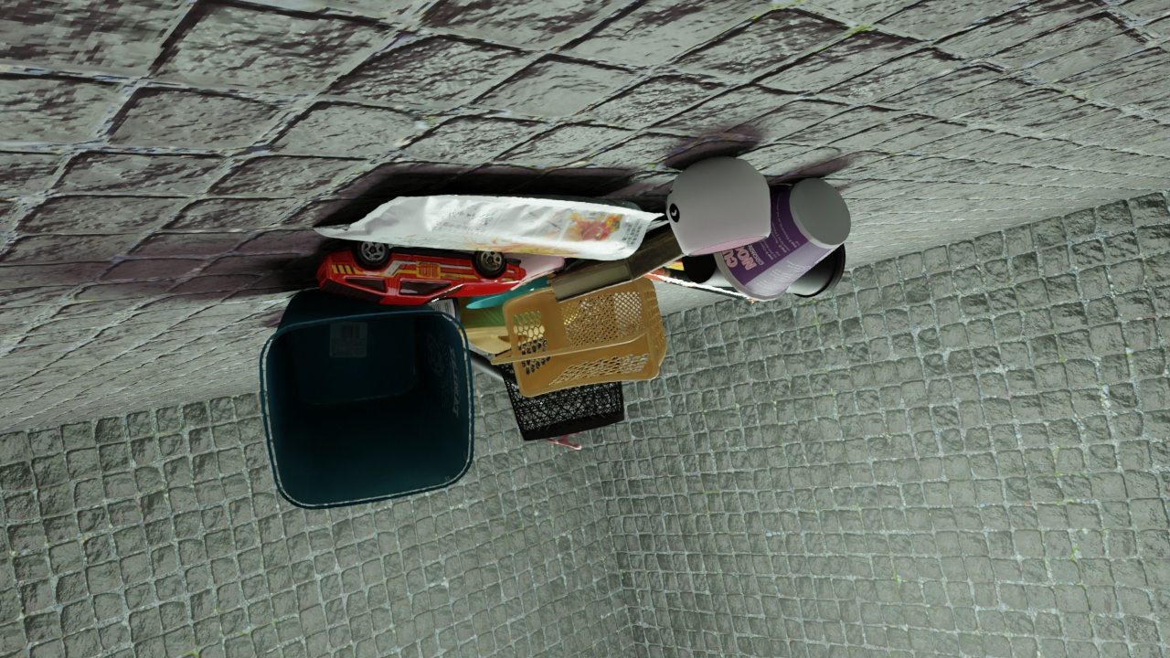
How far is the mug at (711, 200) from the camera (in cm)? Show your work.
Opposite edges: (666, 206), (770, 206)
Actual size parallel to the image plane: about 9.3 cm
Apparent size = 770 - 666 = 104 px
Focal length: about 840 px
Depth = focal length * actual size / apparent size = 840 * 9.3 / 104 = 75.1 cm
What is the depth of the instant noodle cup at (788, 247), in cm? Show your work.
Opposite edges: (728, 282), (839, 192)
Actual size parallel to the image plane: about 16.4 cm
Apparent size = sqrt((839 - 728)^2 + (282 - 192)^2) = 143 px
Depth = focal length * actual size / apparent size = 840 * 16.4 / 143 = 96.3 cm
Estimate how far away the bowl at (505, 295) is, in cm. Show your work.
Opposite edges: (467, 308), (548, 283)
Actual size parallel to the image plane: about 11.0 cm
Apparent size = sqrt((548 - 467)^2 + (308 - 283)^2) = 85 px
Depth = focal length * actual size / apparent size = 840 * 11.0 / 85 = 108.7 cm
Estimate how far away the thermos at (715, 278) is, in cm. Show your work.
Opposite edges: (674, 274), (846, 262)
Actual size parallel to the image plane: about 22.3 cm
Apparent size = sqrt((846 - 674)^2 + (274 - 262)^2) = 172 px
Depth = focal length * actual size / apparent size = 840 * 22.3 / 172 = 108.9 cm
